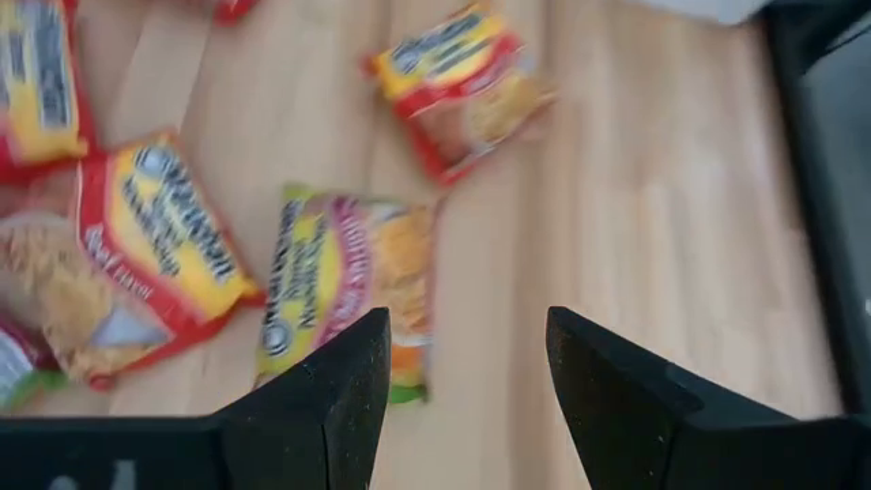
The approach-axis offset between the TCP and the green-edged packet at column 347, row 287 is 13.9 cm.
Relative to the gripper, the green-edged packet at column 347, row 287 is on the left.
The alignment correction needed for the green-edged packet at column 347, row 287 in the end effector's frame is 6.1 cm left and 5.7 cm down.
